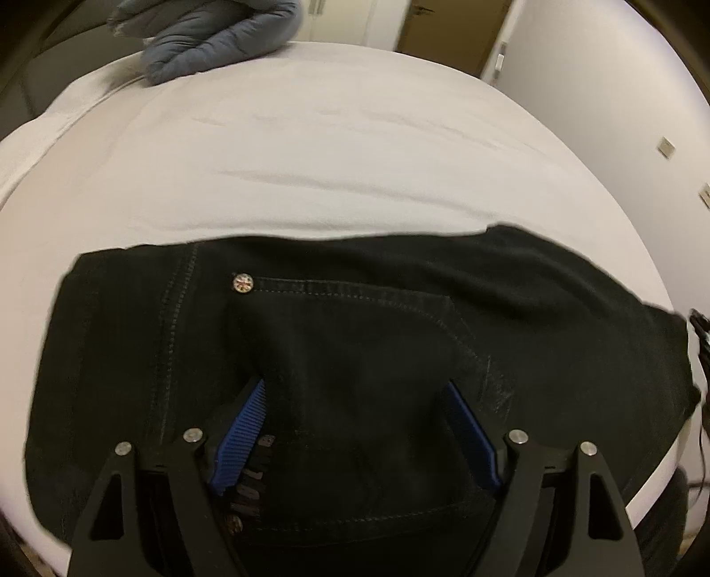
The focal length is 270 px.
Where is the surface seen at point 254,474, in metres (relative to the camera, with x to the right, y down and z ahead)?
(-0.042, 0.070, 0.092)

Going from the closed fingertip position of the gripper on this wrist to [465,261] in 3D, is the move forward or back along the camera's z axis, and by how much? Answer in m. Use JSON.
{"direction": "forward", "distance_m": 0.032}

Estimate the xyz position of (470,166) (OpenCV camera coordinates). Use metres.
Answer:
(0.130, -0.157, 0.266)

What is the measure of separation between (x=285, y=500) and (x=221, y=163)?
0.239 meters

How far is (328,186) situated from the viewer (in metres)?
0.193

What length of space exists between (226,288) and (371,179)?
14.5 centimetres

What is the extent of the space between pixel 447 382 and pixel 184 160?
0.268 metres

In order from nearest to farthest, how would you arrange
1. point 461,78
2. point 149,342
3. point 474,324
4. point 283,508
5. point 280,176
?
point 283,508
point 149,342
point 474,324
point 280,176
point 461,78

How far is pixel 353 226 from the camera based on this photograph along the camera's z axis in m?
0.175

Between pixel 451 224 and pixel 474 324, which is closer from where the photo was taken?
pixel 474 324

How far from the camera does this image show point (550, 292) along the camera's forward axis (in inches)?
6.40

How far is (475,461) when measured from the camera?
0.245ft

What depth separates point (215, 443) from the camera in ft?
0.219

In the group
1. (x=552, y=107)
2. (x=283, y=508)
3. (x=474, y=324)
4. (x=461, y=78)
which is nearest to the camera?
(x=283, y=508)

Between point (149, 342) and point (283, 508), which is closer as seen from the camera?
point (283, 508)

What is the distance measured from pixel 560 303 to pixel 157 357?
253 mm

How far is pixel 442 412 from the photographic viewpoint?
0.116 meters

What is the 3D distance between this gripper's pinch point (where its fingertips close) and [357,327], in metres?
0.024

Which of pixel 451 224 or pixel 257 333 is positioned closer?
pixel 257 333

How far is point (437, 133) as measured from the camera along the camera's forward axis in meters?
0.300

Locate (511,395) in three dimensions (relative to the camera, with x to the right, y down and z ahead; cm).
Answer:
(8.6, 5.0, 12.8)

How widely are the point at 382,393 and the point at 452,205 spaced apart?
17.1 cm

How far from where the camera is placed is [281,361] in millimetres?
114

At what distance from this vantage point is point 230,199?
169 mm

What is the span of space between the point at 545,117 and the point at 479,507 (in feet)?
7.859

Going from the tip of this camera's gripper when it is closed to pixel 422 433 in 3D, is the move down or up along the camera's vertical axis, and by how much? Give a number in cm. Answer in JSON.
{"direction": "down", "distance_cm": 2.4}

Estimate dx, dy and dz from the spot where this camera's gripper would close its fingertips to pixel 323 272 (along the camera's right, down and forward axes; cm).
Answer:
(-1.7, -5.2, 1.7)
